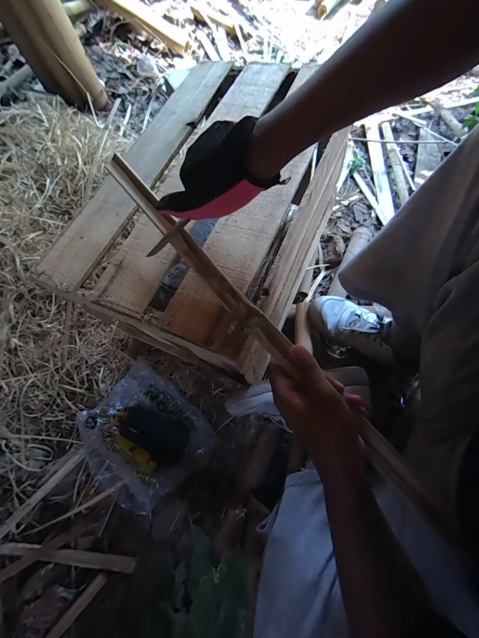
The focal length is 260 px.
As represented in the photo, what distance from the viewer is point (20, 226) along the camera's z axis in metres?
0.722

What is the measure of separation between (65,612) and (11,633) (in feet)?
0.345

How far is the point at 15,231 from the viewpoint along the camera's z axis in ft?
2.347

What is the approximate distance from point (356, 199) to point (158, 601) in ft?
3.886

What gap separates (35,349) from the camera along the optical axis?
683 millimetres

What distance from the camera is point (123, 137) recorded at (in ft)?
3.328

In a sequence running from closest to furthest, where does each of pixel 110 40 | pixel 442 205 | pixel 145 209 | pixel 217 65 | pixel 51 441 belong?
pixel 442 205 → pixel 145 209 → pixel 217 65 → pixel 51 441 → pixel 110 40

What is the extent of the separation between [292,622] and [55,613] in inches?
20.79

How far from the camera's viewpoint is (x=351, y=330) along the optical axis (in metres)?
0.565

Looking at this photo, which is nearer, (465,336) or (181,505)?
(465,336)

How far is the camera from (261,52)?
122.4cm

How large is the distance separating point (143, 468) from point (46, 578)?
0.287m

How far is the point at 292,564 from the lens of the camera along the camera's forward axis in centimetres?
38.7

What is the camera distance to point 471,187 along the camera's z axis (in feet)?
0.815

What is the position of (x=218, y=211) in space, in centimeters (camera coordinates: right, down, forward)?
(-2.5, -13.1, 31.4)

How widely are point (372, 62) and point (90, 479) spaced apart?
87.7 centimetres

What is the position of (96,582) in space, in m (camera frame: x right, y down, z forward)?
(-0.303, 0.558, 0.545)

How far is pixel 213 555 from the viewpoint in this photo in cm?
50.8

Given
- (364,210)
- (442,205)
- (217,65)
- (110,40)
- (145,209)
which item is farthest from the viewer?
(110,40)

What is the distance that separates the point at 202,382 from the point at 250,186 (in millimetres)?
512

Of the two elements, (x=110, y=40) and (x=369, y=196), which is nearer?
(x=369, y=196)

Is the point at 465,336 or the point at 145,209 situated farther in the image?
the point at 145,209

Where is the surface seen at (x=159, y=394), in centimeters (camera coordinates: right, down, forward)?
(-20.1, 19.0, 64.4)
